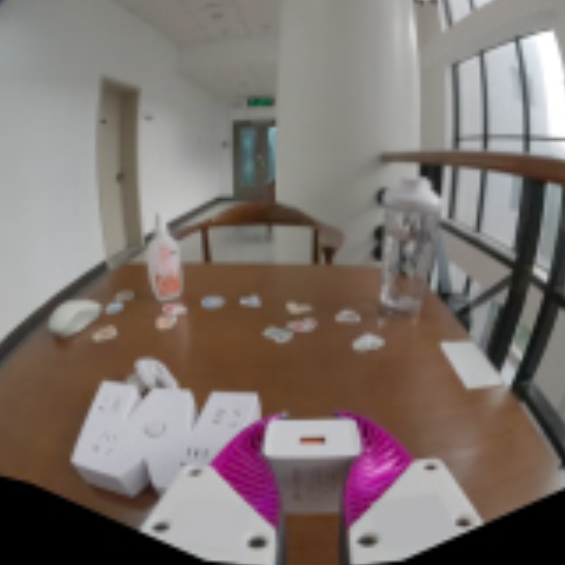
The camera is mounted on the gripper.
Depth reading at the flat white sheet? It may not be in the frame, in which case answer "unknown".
335 millimeters or so.

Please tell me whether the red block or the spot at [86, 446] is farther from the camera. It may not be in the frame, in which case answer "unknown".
unknown

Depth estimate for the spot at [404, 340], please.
Roughly 392 millimeters from the viewpoint.

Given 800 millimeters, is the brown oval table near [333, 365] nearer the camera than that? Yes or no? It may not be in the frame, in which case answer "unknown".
Yes

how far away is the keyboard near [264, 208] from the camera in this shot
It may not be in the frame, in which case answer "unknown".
unknown

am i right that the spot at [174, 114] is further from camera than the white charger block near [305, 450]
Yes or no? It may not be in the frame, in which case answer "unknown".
Yes

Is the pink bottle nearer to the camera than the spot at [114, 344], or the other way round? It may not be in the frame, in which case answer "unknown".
The spot at [114, 344] is in front.

